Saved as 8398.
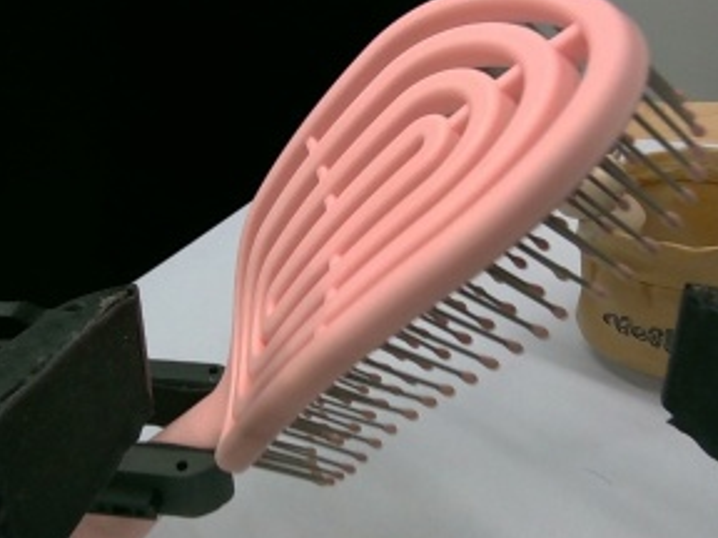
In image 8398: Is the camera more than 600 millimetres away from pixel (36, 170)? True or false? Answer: true
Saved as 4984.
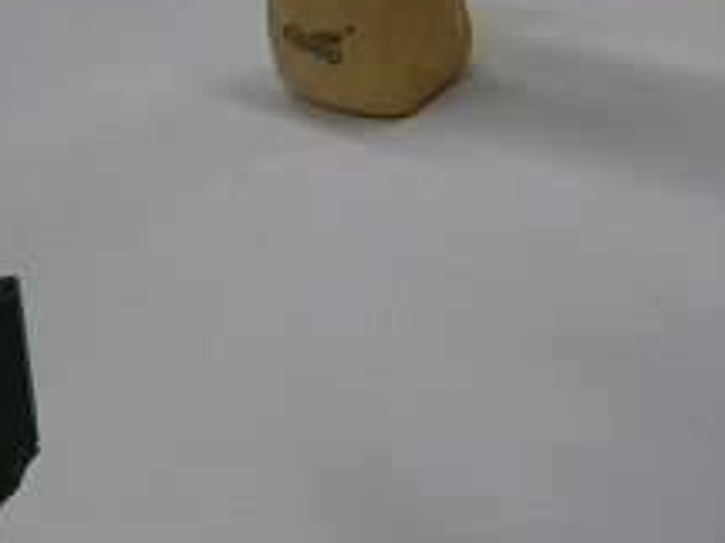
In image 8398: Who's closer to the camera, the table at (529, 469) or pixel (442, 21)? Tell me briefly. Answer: I'd say pixel (442, 21).
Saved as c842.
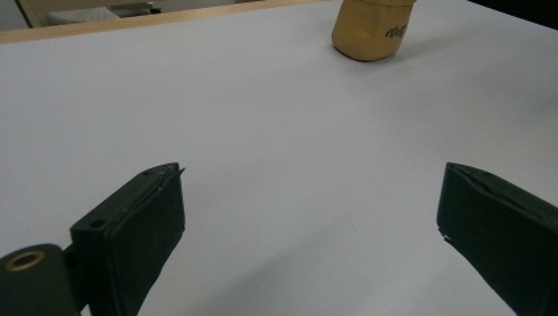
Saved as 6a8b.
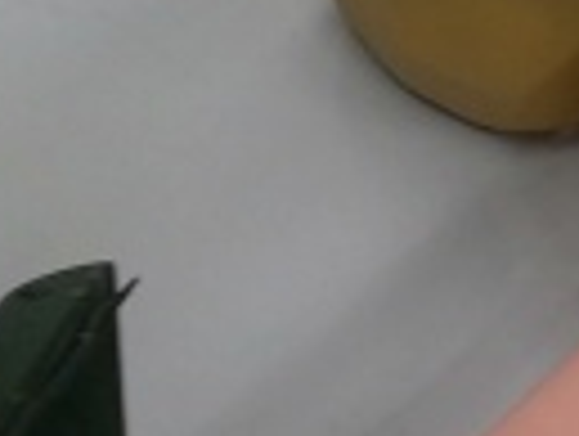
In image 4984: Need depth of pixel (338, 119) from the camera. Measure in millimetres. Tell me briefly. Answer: Roughly 297 millimetres.
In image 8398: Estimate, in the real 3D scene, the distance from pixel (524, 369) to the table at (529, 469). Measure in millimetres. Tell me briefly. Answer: Looks like 54 millimetres.
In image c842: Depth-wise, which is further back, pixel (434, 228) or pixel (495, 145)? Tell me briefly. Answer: Pixel (495, 145), it's more distant.
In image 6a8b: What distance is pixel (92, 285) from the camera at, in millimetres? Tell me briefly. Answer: Maybe 94 millimetres.
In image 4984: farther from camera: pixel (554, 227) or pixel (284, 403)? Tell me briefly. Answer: That would be pixel (554, 227).
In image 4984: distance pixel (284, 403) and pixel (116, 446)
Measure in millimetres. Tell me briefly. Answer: roughly 44 millimetres
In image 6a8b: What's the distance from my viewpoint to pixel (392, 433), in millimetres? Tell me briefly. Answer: Estimated at 156 millimetres.
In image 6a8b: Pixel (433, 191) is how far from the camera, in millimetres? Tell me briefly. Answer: Estimated at 182 millimetres.
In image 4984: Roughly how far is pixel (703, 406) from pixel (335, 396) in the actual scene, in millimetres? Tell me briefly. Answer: The distance is about 85 millimetres.
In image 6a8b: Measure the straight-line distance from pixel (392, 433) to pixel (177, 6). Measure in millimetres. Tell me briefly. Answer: 105 millimetres or so.
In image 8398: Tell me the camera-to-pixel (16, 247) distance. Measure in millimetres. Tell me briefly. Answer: I'd estimate 1083 millimetres.
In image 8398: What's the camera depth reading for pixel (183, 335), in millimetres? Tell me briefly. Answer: Pixel (183, 335) sits about 412 millimetres away.
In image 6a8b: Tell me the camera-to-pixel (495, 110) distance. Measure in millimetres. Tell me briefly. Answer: About 179 millimetres.
